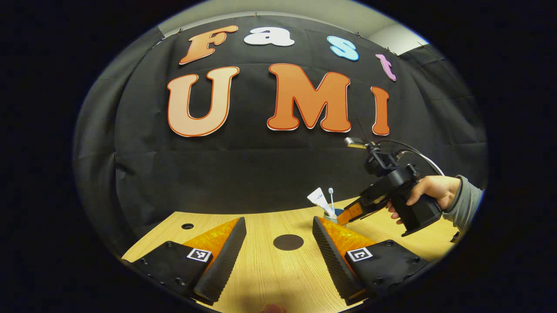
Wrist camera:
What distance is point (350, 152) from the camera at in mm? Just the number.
601
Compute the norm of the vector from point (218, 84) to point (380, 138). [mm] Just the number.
839
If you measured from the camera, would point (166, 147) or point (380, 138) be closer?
point (166, 147)
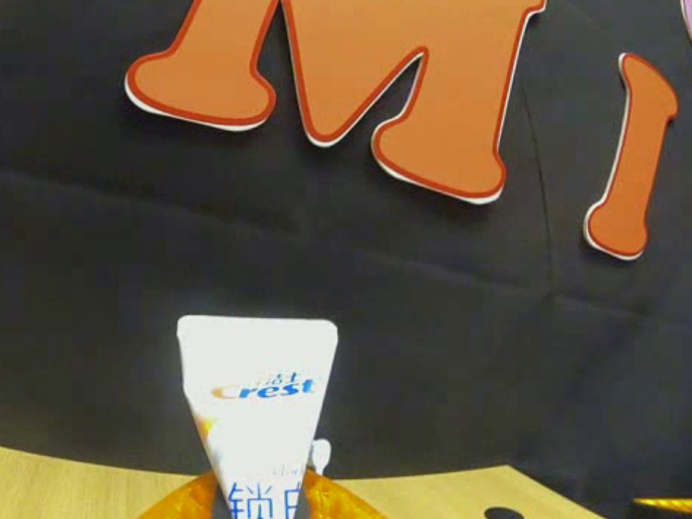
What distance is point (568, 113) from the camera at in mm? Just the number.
513
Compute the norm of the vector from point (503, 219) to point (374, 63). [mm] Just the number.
236
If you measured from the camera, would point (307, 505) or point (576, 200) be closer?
point (307, 505)
